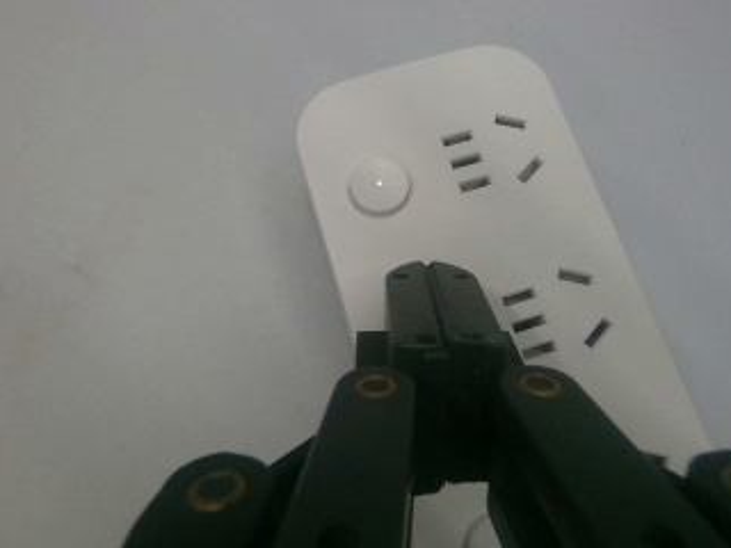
Query: Estimate the button's real width, not how big it looks in the image. I need it in centimeters. Answer in JSON.
Result: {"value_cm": 1.4}
